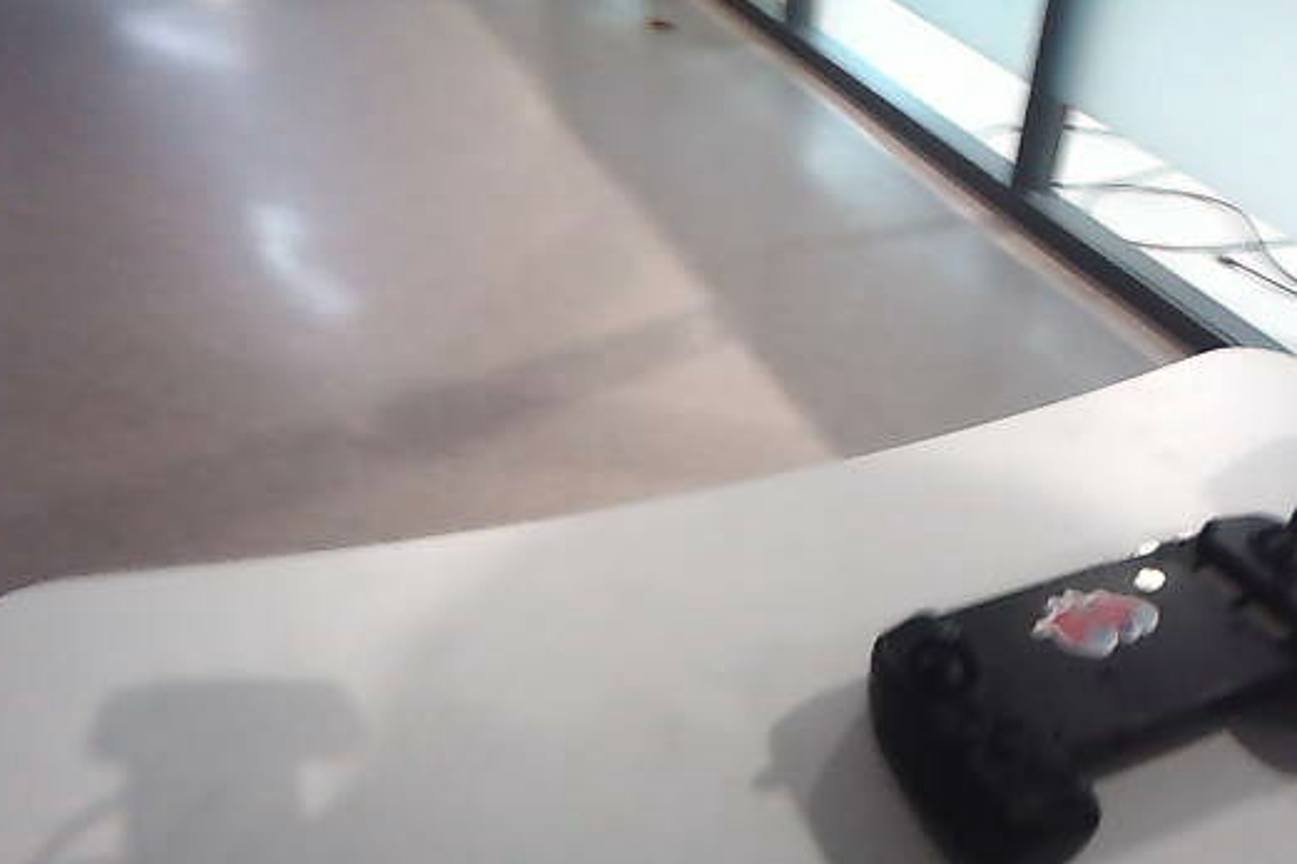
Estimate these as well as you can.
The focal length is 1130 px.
Which side edge, left or right, would the remote control leave the frame through if it took the shortest horizontal path out?
right
Which way should the gripper drift, left or right, to bump into the remote control?
right
